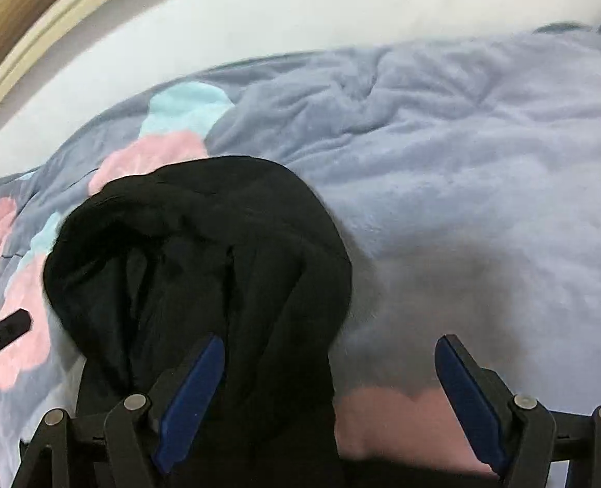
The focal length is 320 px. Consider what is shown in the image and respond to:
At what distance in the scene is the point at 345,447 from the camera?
18.9 cm

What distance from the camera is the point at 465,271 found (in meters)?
0.227

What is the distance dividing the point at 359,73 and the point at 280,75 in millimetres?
114

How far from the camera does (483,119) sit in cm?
27.6

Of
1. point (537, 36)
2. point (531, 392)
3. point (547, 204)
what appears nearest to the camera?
point (531, 392)

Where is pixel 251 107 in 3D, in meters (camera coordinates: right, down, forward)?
(-0.066, -0.176, 0.382)

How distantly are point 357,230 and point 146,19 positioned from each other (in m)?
0.409

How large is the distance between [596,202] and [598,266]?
2.73 inches

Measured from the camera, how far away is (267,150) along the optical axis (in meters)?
0.342

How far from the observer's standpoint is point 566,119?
0.240m

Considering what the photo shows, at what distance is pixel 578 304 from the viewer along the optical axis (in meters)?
0.178

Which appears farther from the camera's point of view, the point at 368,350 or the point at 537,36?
the point at 537,36

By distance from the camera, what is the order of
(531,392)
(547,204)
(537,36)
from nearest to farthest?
1. (531,392)
2. (547,204)
3. (537,36)

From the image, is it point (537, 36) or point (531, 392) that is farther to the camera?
point (537, 36)

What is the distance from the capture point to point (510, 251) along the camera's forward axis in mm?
219

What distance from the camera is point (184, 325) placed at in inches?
10.04

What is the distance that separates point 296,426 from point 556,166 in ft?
1.074

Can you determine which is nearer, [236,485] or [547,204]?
[236,485]

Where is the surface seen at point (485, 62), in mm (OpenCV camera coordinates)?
(217, -224, 293)

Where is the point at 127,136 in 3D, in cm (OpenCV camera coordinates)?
(-28.3, -17.2, 44.1)

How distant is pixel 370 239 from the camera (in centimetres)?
26.4

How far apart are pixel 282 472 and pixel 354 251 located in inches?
7.17

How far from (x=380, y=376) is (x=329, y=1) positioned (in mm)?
420
